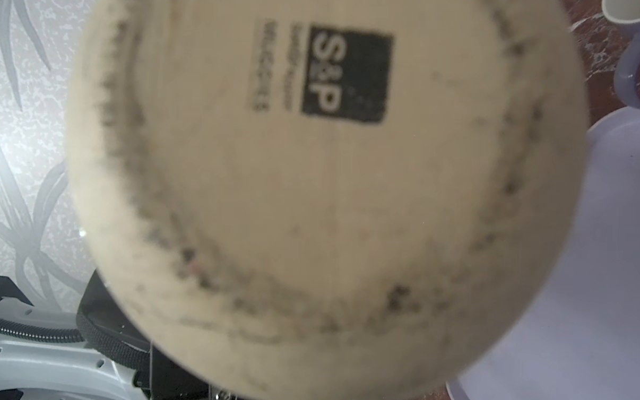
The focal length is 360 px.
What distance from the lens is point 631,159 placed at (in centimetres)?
27.1

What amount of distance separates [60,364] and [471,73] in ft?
1.209

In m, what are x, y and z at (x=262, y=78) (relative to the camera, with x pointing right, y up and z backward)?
(-0.008, 0.015, -0.047)

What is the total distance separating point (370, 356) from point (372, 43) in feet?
0.131

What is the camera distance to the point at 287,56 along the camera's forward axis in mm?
47

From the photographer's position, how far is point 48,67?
1.935 feet

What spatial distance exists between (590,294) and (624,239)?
43 millimetres

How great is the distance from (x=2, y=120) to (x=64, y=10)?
202 mm

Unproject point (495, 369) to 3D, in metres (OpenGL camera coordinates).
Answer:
(0.145, -0.130, -0.306)

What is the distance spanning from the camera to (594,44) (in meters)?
0.356

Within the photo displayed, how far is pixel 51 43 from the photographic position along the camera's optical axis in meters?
0.582

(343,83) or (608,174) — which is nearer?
(343,83)

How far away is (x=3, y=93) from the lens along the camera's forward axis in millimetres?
588

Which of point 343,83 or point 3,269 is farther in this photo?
point 3,269

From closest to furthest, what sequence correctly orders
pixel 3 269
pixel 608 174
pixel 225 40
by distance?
pixel 225 40 < pixel 608 174 < pixel 3 269

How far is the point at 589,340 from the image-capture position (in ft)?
0.818

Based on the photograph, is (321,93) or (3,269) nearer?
(321,93)

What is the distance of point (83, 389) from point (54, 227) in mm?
461

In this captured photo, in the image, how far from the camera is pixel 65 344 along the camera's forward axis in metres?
0.309

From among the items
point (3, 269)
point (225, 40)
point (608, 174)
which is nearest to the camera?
point (225, 40)

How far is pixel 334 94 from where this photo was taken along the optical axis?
4.8 cm

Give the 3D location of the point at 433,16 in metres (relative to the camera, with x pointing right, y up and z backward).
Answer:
(0.015, 0.024, -0.047)
